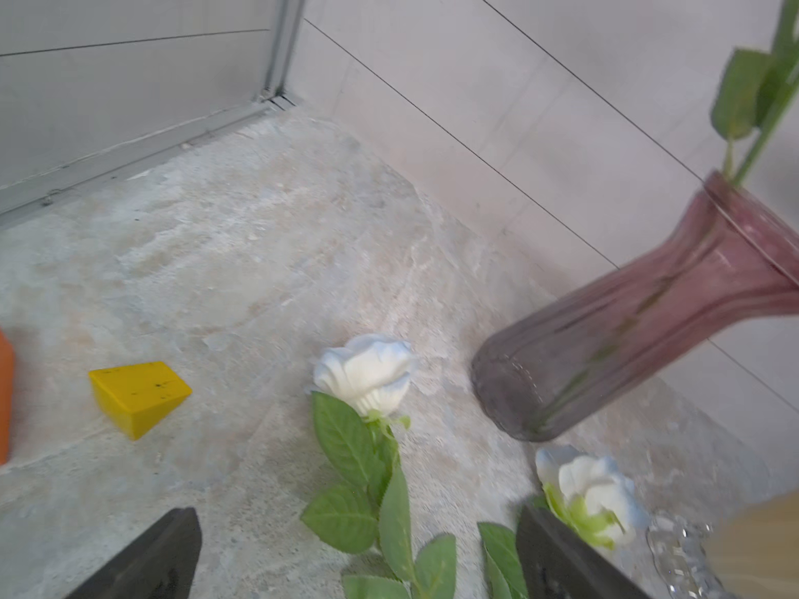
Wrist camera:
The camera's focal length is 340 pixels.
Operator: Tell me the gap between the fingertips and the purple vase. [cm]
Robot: 25.2 centimetres.
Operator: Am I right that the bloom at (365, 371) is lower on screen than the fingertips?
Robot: No.
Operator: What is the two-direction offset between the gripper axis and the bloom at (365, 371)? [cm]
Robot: Right by 0.3 centimetres, down by 3.7 centimetres.
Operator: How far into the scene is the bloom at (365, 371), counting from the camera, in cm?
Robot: 21.9 centimetres.
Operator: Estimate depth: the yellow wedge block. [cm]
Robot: 17.7 centimetres.
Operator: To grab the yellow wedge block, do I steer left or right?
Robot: Left.
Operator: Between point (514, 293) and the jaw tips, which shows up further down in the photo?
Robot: The jaw tips.
